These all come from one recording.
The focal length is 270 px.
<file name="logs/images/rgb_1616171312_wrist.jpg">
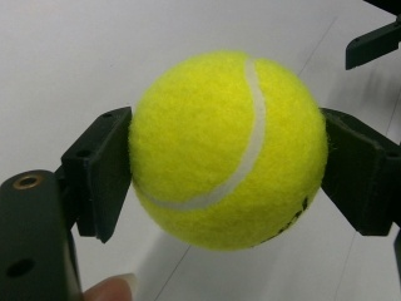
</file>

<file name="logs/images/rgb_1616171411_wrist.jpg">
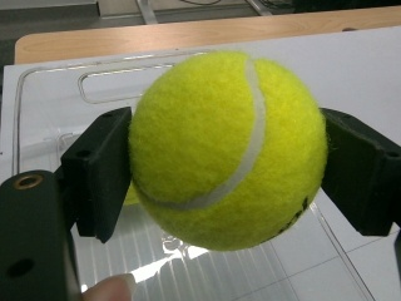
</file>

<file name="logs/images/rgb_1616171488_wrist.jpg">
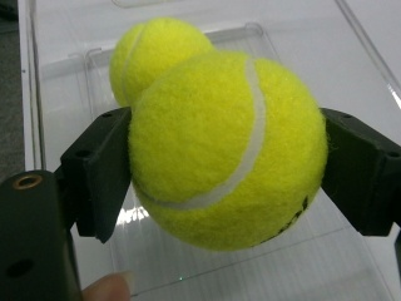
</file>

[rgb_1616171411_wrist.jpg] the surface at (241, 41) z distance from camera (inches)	17.0
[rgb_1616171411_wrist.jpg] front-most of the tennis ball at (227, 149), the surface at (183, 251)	tennis ball at (227, 149)
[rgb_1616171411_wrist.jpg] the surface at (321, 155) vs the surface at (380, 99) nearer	surface at (321, 155)
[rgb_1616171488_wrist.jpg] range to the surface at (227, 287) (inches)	6.0
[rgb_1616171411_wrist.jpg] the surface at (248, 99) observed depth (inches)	3.1
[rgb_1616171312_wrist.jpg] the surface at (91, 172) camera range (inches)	2.9
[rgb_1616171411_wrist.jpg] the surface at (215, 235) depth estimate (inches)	3.3
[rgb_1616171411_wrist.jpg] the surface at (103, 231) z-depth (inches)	3.2
